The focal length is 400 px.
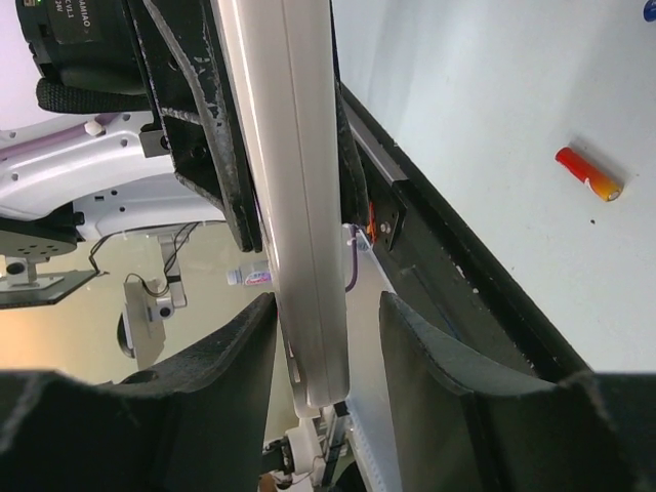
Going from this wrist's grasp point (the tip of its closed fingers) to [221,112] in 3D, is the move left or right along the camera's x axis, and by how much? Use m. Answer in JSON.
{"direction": "left", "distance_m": 0.024}

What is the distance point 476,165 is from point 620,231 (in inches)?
5.26

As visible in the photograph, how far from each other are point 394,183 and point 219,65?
1.281 feet

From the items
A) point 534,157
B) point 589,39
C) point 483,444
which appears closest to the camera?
point 483,444

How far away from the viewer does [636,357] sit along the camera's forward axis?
0.759ft

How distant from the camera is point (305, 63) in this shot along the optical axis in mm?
66

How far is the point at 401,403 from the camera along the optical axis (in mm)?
99

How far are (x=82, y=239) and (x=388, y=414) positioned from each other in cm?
47.3

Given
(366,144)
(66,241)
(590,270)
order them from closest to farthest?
(590,270) < (66,241) < (366,144)

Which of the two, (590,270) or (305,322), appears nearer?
(305,322)

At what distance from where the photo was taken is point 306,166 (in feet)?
0.25

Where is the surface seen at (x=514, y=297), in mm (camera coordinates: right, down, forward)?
(148, 40, 325)

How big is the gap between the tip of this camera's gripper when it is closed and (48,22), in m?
0.18

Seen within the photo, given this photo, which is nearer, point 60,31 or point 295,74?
point 295,74

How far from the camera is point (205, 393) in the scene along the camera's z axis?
61 mm

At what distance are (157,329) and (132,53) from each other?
0.89 m

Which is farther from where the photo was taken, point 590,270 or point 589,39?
point 590,270

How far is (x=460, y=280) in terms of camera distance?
379 millimetres

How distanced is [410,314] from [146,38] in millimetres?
119

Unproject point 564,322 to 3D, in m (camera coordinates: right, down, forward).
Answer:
(0.161, 0.051, 0.276)

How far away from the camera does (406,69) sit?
1.377 ft

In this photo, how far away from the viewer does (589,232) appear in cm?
24.7

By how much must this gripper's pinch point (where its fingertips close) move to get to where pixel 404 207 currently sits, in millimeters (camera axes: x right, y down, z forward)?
(83, -64, 308)

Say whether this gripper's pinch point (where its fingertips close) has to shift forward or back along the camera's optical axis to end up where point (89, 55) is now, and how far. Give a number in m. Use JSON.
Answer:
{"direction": "forward", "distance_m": 0.041}

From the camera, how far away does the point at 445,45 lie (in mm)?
352

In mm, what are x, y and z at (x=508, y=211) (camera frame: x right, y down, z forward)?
(137, -29, 311)

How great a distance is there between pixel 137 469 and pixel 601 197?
259 mm
